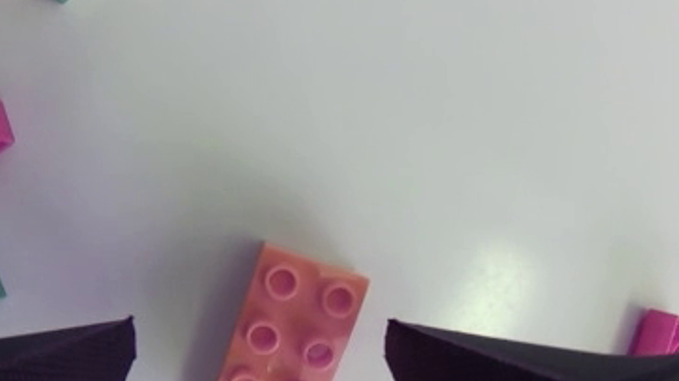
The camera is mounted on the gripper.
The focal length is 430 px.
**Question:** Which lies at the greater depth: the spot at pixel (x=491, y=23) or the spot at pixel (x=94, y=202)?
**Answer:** The spot at pixel (x=491, y=23) is further.

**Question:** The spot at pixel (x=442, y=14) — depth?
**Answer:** It's roughly 14.5cm from the lens.

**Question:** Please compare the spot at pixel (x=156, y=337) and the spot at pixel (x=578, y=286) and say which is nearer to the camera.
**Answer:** The spot at pixel (x=156, y=337) is nearer the lens.

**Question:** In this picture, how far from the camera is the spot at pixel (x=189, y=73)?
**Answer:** Approximately 13.0cm.

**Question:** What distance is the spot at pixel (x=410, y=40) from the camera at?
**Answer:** 14.2cm from the camera.

